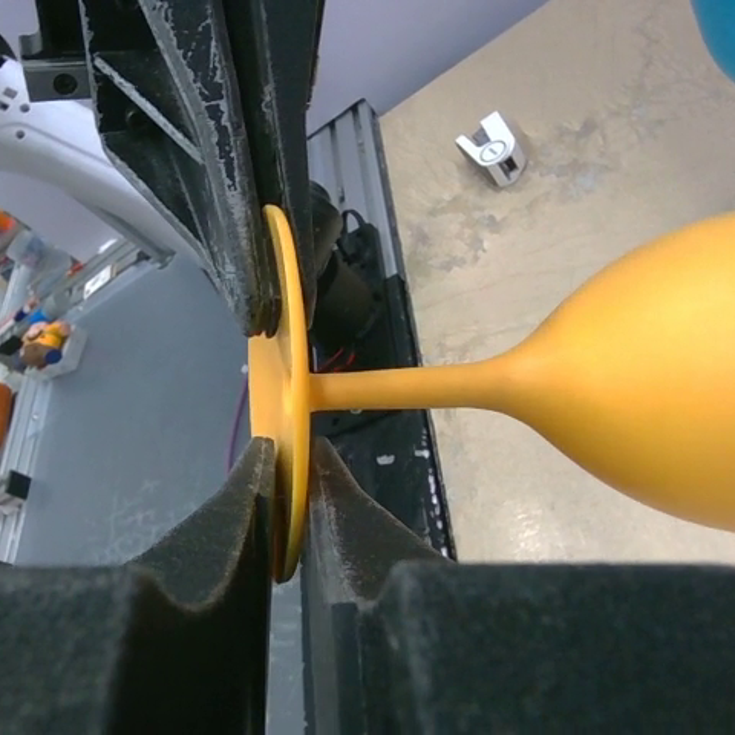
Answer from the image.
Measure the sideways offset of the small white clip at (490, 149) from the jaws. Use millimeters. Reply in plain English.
The lateral offset of the small white clip at (490, 149) from the gripper fingertips is 152 millimeters right.
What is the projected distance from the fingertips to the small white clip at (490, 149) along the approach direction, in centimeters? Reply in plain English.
The forward offset of the small white clip at (490, 149) from the gripper's fingertips along the gripper's pointing direction is 37.8 centimeters.
